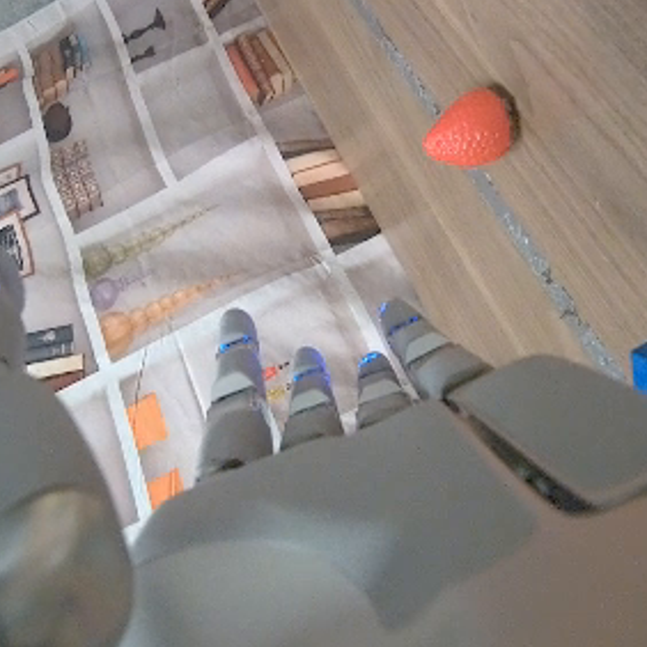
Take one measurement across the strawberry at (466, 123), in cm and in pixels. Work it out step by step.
Actual size: about 3.7 cm
Opposite edges: (450, 107), (498, 155)
Size in the image = sqrt((498 - 450)^2 + (155 - 107)^2) = 68 px
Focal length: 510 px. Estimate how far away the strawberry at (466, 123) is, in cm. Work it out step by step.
Depth = focal length * actual size / size in the image = 510 * 3.7 / 68 = 27.8 cm
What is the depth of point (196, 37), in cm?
84.4
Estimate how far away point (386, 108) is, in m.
0.471
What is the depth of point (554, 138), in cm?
26.9
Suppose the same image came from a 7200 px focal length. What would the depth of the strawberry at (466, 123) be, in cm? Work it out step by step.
Depth = focal length * actual size / size in the image = 7200 * 3.7 / 68 = 391.8 cm
